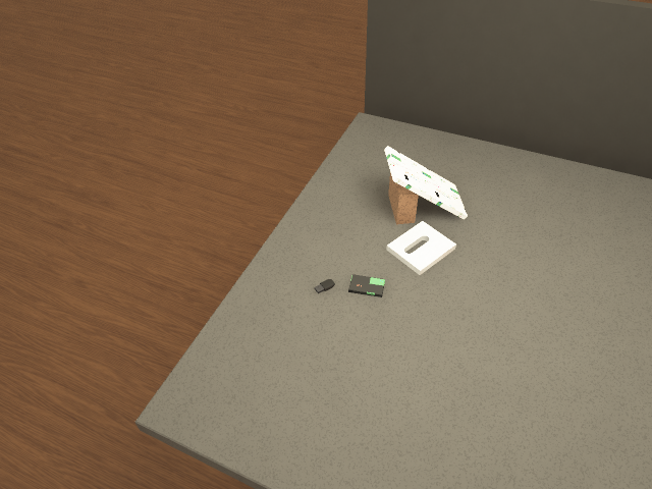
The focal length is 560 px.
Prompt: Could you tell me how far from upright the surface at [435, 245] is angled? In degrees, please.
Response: 90

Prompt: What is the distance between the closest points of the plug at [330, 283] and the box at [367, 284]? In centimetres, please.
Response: 2.4

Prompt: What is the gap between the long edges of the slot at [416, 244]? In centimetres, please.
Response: 1.5

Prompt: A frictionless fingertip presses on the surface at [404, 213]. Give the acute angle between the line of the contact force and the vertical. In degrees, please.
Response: 90

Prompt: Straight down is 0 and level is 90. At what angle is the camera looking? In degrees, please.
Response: 43

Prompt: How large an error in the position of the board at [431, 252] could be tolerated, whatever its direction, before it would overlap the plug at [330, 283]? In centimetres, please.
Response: 11.5

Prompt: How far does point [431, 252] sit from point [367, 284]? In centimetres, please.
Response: 12.6

